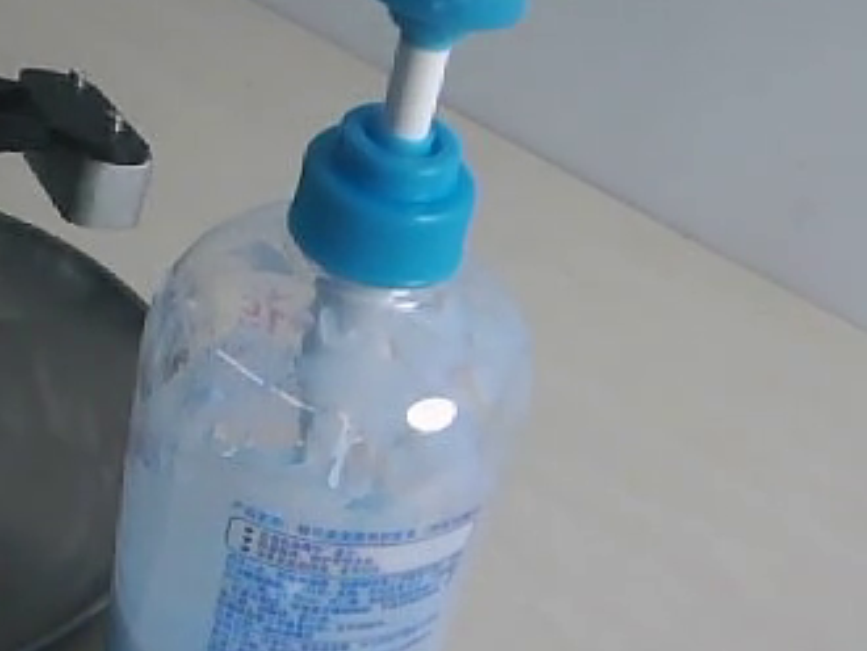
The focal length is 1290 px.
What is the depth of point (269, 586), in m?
0.272
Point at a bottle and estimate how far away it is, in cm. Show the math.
Location: (308, 542)
Endpoints: (147, 319), (509, 447)
Apparent size = √((509 − 147)² + (447 − 319)²) = 384 px
True size ≈ 8.1 cm
Distance from the camera = focal length × true size ÷ apparent size = 1290 × 8.1 ÷ 384 = 27.2 cm
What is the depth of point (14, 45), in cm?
65.0
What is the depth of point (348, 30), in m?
0.727
